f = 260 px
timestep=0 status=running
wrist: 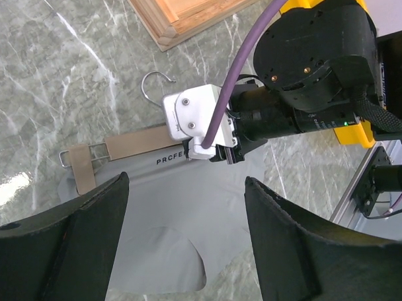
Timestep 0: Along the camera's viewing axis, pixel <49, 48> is 29.3 centimetres out.
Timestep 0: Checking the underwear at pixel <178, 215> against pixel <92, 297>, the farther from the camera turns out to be the underwear at pixel <178, 215>.
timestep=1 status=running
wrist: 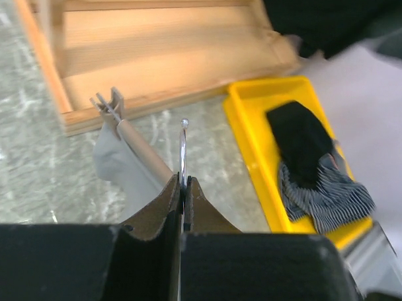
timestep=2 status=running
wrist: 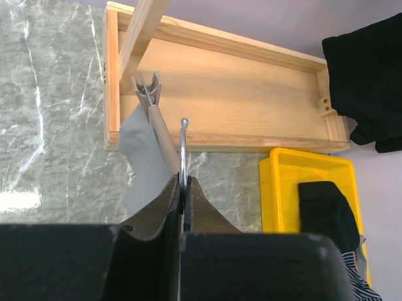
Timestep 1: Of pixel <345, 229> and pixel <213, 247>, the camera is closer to pixel <213, 247>.
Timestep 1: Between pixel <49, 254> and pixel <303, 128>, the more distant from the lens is pixel <303, 128>.
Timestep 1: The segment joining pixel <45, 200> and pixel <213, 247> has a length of 39.2 centimetres.
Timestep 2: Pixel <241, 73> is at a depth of 57.8 centimetres.
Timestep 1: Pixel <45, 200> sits 35.3 centimetres from the camera.
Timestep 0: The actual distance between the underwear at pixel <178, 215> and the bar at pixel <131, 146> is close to 11.2 centimetres.
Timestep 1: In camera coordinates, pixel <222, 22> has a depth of 62.9 centimetres.
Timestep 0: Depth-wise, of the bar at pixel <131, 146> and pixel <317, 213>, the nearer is the bar at pixel <131, 146>.
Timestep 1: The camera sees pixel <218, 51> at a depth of 59.3 centimetres.
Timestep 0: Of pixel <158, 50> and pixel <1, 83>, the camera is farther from pixel <158, 50>.
